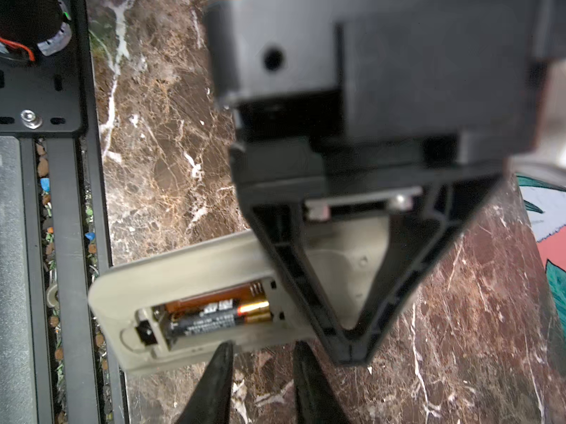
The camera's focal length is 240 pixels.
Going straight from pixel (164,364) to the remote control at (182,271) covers 4.2 cm.
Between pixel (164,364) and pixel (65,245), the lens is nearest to pixel (164,364).
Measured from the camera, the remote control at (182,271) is 8.8 cm away.
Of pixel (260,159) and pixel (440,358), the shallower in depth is pixel (260,159).
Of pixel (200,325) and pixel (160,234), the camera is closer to pixel (200,325).
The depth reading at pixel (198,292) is 8.8 cm.
